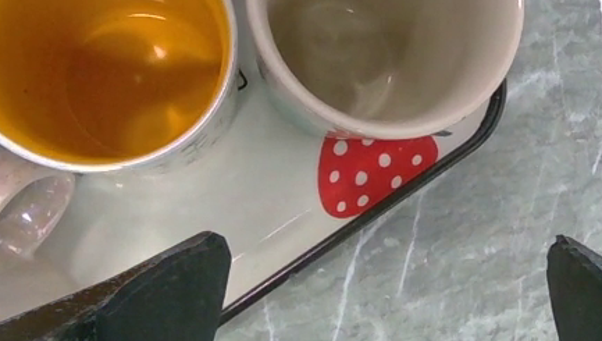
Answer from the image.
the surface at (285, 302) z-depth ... 32.8 cm
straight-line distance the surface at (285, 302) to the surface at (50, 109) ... 14.7 cm
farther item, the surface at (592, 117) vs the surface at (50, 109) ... the surface at (592, 117)
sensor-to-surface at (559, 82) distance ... 34.5 cm
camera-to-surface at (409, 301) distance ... 33.4 cm
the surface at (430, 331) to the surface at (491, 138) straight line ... 11.7 cm
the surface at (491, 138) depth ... 34.0 cm
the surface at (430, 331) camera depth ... 33.5 cm
